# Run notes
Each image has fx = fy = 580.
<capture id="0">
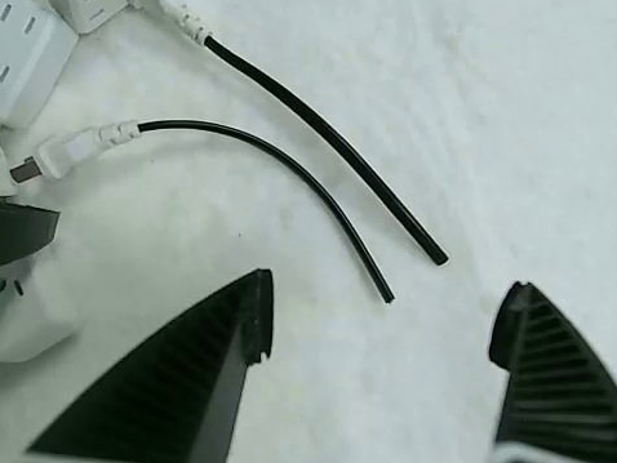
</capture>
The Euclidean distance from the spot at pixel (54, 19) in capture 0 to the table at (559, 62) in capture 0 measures 19.7 cm.
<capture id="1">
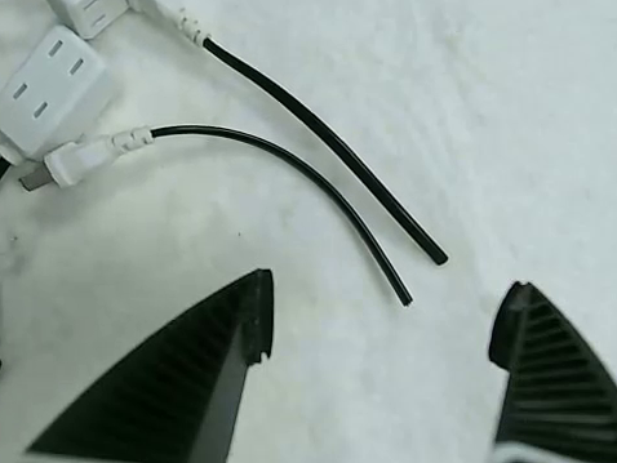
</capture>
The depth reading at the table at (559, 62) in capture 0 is 22.5 cm.
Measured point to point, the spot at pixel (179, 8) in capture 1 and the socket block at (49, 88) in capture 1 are 5.8 cm apart.
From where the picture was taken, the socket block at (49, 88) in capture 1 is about 22.4 cm away.
